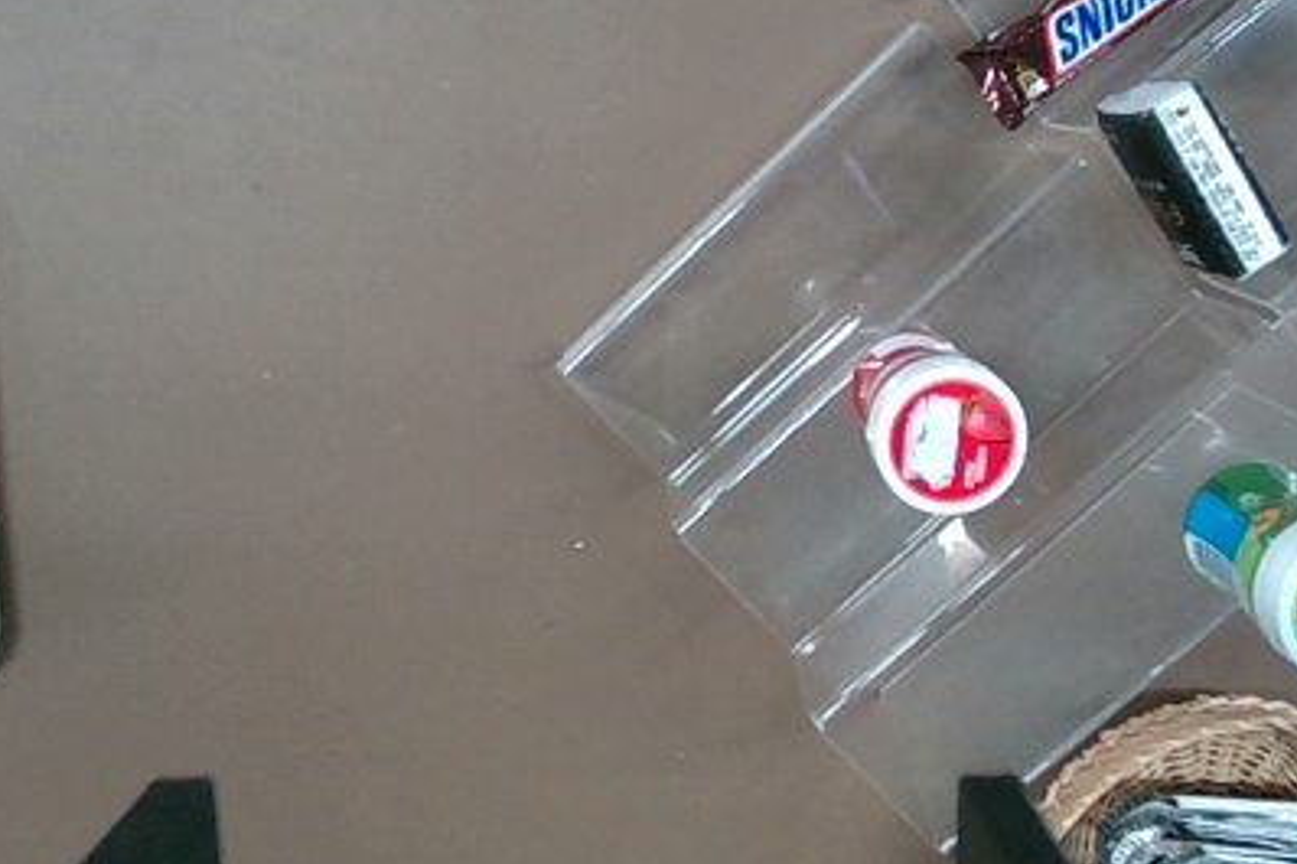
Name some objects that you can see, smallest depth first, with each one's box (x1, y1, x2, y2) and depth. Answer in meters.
- white red jar: [851, 329, 1030, 515]; 0.410 m
- small black box: [1095, 82, 1287, 280]; 0.433 m

